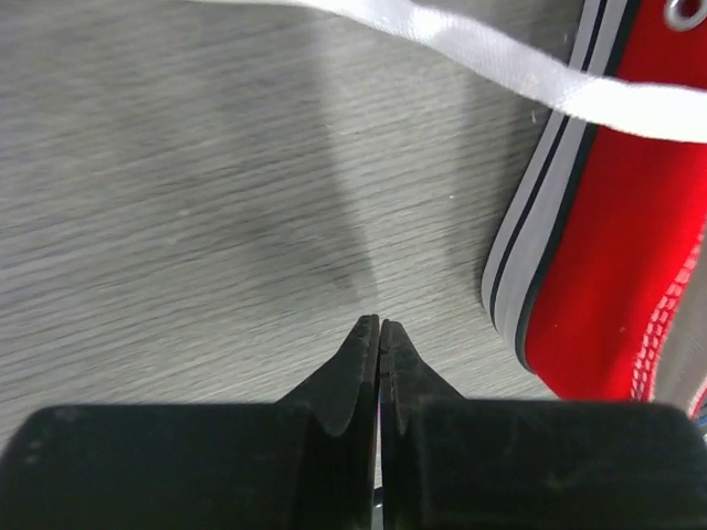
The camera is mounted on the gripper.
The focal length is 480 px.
1. What's the distance from my viewpoint to the spot at pixel [444, 74] in mm?
122
2. Tell me the distance from the viewpoint to the spot at pixel [129, 211]. [mm]
123
3. Depth comparison between the spot at pixel [561, 368] and the spot at pixel [64, 38]: which is farther?
spot at pixel [561, 368]
4. Given the spot at pixel [147, 33] and the spot at pixel [484, 393], return the one farther from the camera.
spot at pixel [484, 393]
5. Range to the spot at pixel [284, 145] in mm?
123
